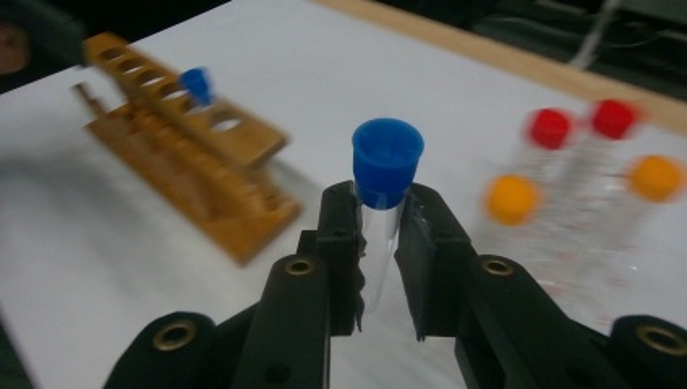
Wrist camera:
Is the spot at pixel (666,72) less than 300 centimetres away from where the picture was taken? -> Yes.
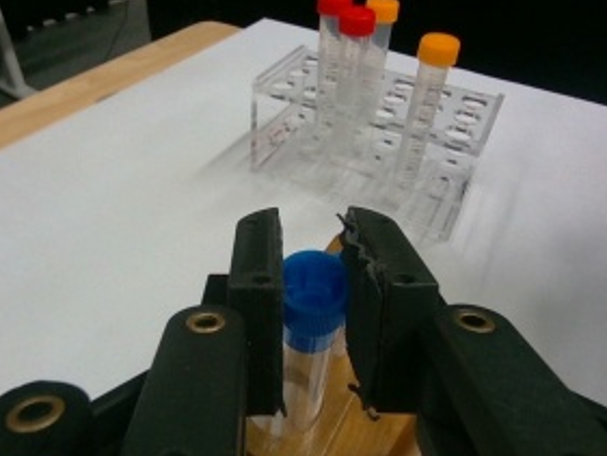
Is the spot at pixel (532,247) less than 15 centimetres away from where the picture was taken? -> No.
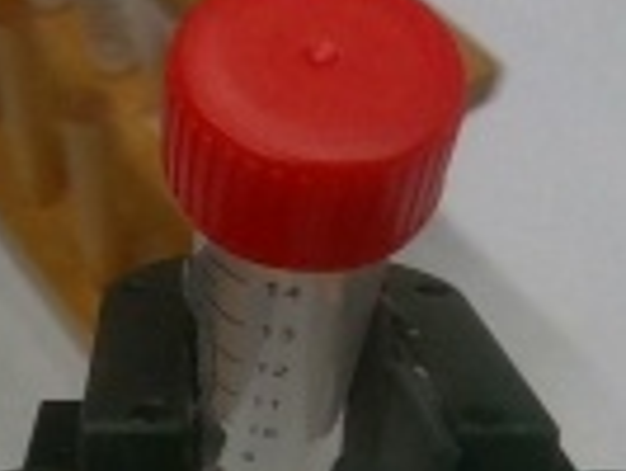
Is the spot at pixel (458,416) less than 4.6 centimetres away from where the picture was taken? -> No.
